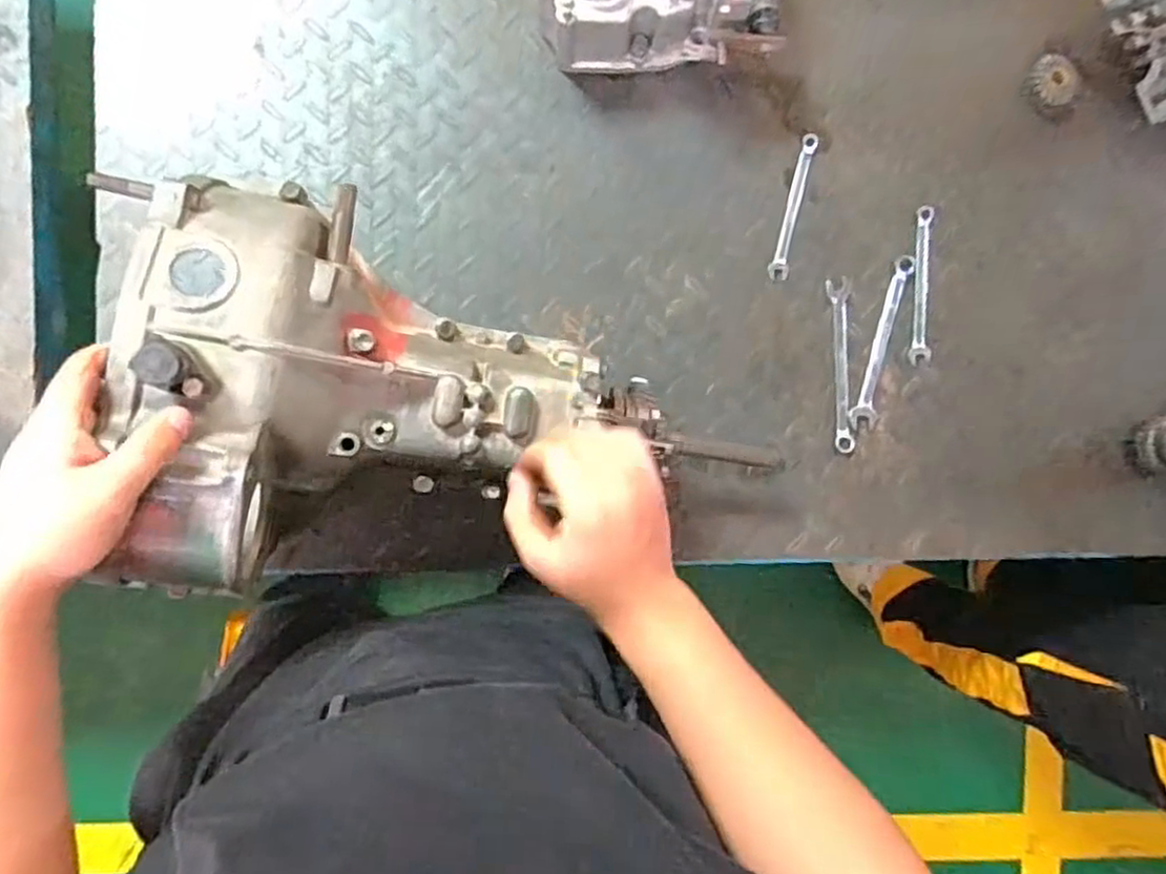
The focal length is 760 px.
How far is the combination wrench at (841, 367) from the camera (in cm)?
75.4
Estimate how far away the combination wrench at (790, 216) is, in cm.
74.9
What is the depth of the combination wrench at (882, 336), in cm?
75.7
